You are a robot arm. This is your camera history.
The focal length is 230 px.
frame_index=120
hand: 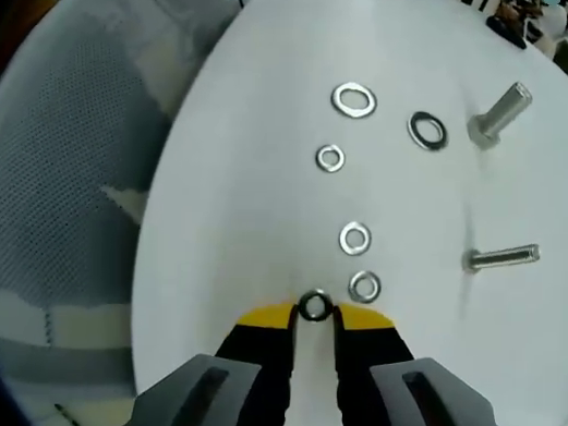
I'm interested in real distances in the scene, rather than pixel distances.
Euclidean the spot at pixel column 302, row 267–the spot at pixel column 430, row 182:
10.2 cm
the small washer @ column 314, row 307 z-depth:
12.3 cm
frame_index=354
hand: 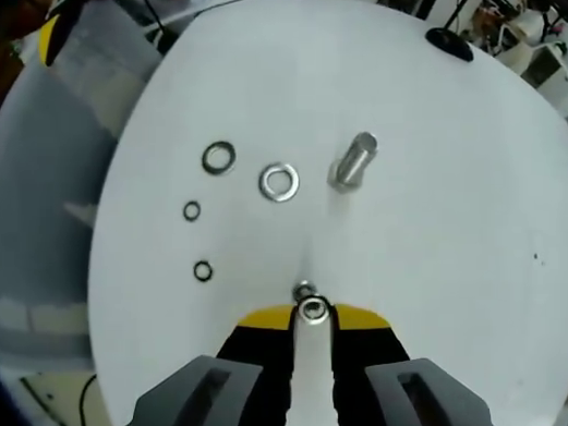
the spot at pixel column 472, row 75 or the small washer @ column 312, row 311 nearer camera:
the small washer @ column 312, row 311
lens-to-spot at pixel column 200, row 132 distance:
21.6 cm
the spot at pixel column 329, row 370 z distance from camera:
16.7 cm
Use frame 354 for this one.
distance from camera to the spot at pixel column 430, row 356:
16.6 cm
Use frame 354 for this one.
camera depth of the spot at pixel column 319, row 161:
20.9 cm
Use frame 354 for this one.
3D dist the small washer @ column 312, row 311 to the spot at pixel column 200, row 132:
19.6 cm
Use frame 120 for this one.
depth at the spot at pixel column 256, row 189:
14.4 cm
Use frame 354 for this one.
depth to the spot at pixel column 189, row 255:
19.0 cm
